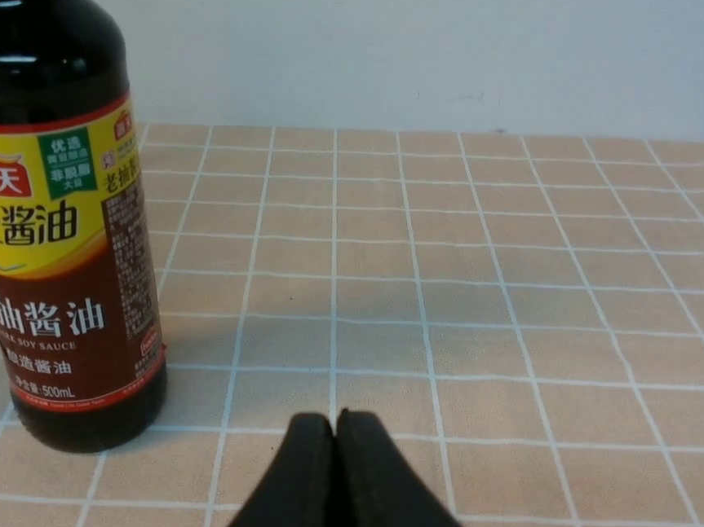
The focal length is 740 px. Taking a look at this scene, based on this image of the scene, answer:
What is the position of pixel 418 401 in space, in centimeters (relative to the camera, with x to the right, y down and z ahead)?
(3.3, 6.9, 37.3)

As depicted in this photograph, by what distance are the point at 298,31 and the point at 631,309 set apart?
31.4 cm

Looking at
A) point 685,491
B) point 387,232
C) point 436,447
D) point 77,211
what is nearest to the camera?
point 685,491

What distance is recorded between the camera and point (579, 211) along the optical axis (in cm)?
54.1

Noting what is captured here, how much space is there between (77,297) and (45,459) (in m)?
0.097

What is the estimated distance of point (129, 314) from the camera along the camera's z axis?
295 millimetres

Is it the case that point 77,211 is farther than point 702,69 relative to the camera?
No

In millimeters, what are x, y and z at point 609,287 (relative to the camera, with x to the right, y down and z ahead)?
(157, 15, 467)

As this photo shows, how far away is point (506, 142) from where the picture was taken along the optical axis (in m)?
0.622

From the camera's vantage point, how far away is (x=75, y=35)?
0.746 feet

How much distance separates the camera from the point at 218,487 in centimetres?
32.0

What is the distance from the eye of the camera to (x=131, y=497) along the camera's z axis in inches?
12.23

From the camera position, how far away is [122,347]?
0.300 m

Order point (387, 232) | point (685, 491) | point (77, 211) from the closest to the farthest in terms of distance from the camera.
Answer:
1. point (685, 491)
2. point (77, 211)
3. point (387, 232)

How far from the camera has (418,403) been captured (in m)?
0.372

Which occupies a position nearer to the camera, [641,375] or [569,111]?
[641,375]

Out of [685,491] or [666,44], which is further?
[666,44]

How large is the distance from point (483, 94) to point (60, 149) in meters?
0.440

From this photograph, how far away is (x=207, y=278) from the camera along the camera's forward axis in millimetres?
440

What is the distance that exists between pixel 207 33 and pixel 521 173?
0.264 meters

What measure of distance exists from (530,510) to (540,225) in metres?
0.244

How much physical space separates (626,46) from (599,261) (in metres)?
0.207

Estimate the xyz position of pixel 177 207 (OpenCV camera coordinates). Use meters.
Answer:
(-0.120, -0.039, 0.500)
